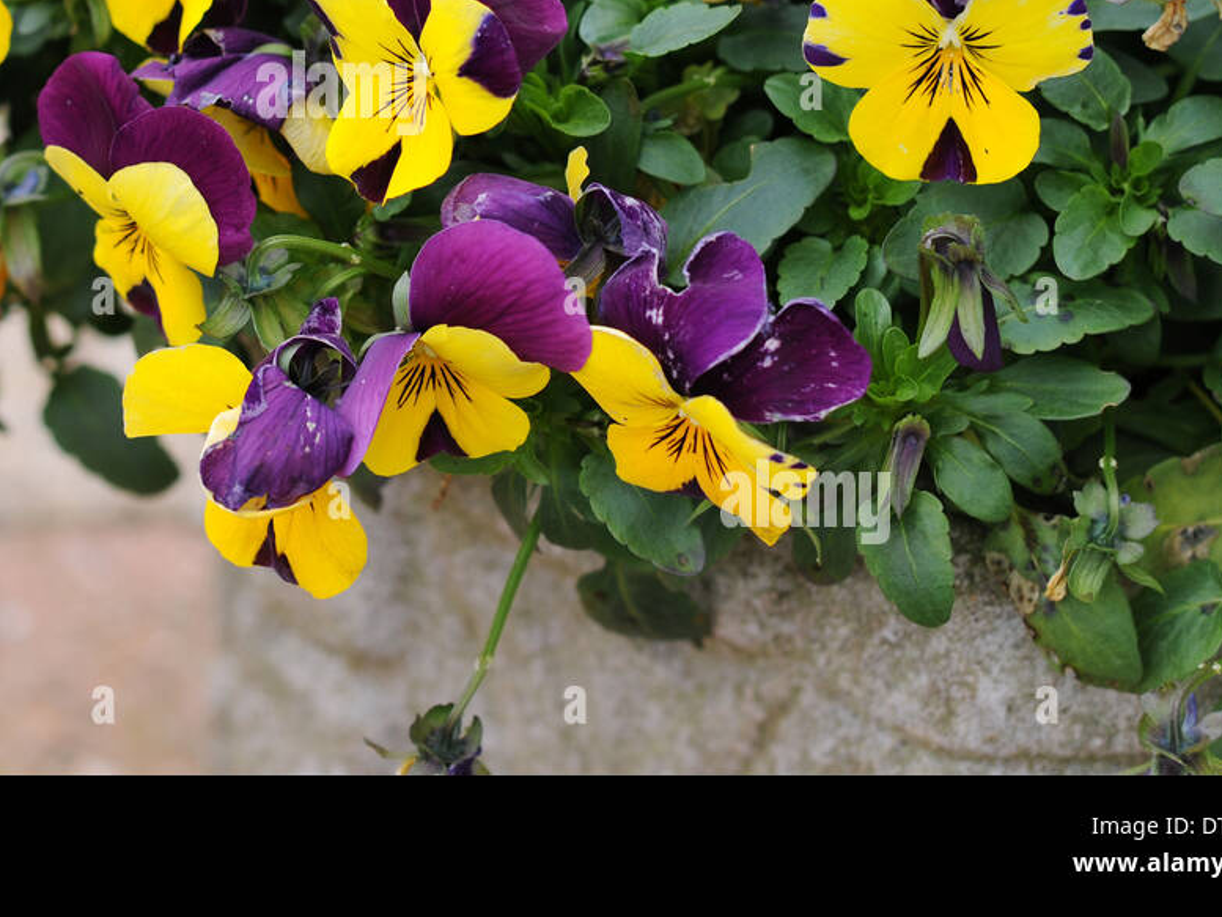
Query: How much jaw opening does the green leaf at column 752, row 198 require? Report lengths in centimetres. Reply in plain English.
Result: The physical width of the green leaf at column 752, row 198 comes out to 1.3 centimetres.
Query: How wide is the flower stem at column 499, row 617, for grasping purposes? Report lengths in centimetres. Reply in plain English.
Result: In reality, the flower stem at column 499, row 617 is 0.2 centimetres wide.
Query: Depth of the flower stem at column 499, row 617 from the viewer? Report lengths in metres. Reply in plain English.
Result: The flower stem at column 499, row 617 has a depth from the camera of 0.422 metres.
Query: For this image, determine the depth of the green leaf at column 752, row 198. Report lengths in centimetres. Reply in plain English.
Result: Along the camera's viewing axis, the green leaf at column 752, row 198 is 43.2 centimetres out.
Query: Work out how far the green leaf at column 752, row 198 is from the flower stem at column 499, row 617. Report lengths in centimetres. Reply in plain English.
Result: Straight-line distance, the green leaf at column 752, row 198 to the flower stem at column 499, row 617: 6.9 centimetres.
